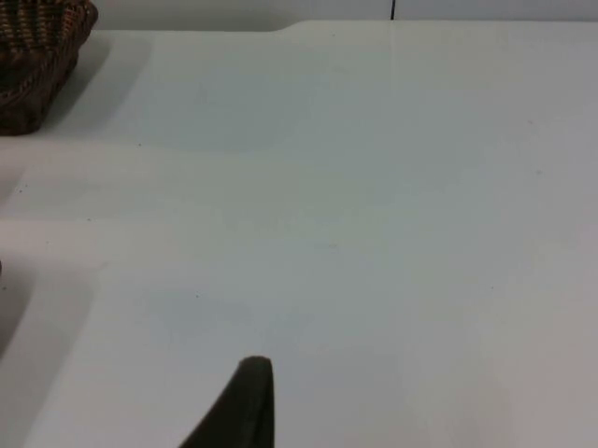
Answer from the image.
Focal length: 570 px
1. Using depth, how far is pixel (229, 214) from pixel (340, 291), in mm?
Straight line: 131 mm.
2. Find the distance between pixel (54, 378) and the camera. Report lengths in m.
It's 0.419 m away.
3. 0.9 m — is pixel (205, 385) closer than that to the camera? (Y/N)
Y.
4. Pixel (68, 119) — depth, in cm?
Around 61.4 cm.
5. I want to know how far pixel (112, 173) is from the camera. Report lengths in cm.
55.9 cm, roughly.
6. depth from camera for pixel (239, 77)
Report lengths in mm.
It's about 660 mm away.
